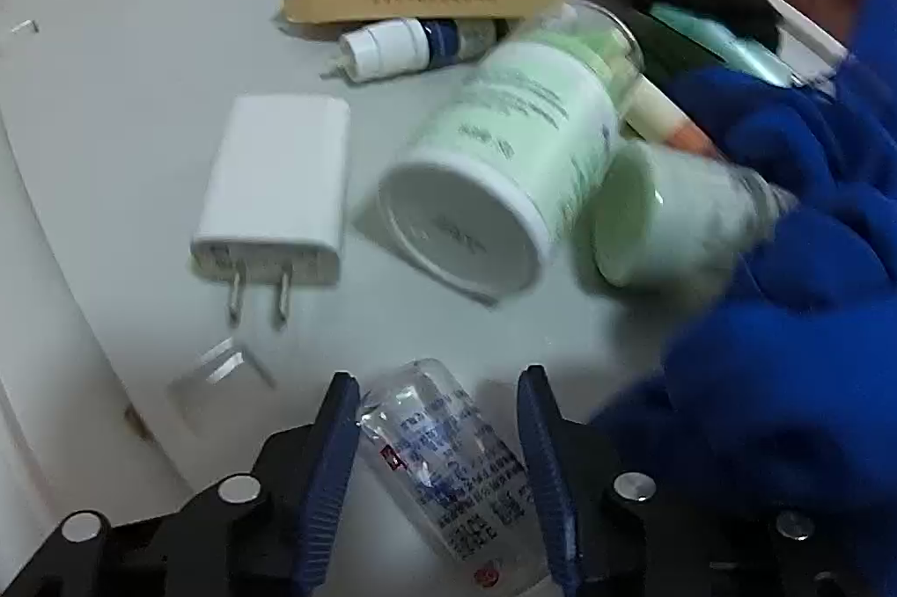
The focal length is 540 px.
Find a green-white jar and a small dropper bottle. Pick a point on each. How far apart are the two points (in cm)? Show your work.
Green-white jar: at (504, 167), depth ≈ 11.6 cm
Small dropper bottle: at (408, 44), depth ≈ 19.1 cm
Gap in the image plane ≈ 6.5 cm
Depth gap = 19.1 − 11.6 = 7.5 cm
Distance = √(gap in the image plane² + depth gap²) = √(6.5² + 7.5²) = 9.9 cm
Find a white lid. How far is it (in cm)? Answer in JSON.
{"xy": [83, 141], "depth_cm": 16.4}
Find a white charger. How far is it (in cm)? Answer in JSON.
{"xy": [276, 193], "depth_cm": 13.2}
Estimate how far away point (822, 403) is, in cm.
6.2
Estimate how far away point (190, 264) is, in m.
0.144
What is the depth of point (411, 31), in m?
0.190
